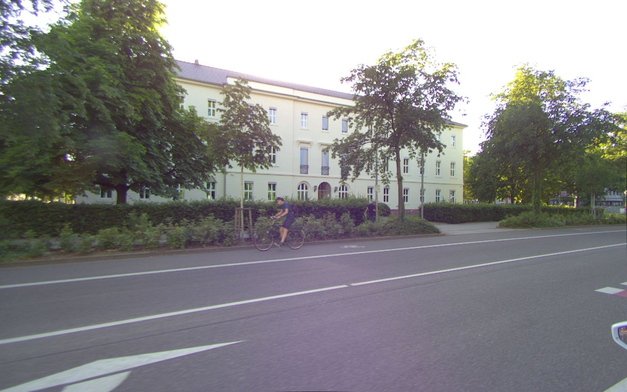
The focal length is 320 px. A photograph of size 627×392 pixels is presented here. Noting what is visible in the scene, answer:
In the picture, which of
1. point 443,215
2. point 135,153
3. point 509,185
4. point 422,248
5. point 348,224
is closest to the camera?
point 422,248

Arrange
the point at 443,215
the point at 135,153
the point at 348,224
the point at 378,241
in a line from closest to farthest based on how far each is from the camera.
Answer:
the point at 378,241 → the point at 348,224 → the point at 135,153 → the point at 443,215

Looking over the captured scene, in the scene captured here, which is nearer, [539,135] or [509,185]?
[539,135]

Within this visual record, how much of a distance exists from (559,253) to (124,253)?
12.7m

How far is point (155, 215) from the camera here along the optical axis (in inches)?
613

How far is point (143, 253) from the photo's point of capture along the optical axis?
32.0 feet

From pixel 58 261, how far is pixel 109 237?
1825 mm

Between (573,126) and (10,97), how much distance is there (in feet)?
90.7

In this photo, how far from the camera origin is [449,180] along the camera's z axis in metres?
48.6

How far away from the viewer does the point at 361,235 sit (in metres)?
14.4

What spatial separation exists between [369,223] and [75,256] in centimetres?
1200

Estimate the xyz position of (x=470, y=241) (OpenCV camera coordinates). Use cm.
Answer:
(595, 159, 1241)

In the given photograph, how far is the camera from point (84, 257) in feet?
29.5

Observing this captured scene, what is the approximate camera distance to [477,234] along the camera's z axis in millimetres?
15952

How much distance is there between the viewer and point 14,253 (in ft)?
28.1

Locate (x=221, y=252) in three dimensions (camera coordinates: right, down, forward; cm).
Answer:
(-294, 161, 1002)

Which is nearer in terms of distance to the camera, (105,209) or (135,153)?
(105,209)

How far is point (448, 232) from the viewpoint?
17356mm

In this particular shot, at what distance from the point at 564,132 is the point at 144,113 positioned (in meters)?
25.0

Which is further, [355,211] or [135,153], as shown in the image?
[355,211]

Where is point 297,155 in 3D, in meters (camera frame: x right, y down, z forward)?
(-2.10, -4.75, 37.09)

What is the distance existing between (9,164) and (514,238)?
72.3 ft

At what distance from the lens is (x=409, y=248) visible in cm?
1038
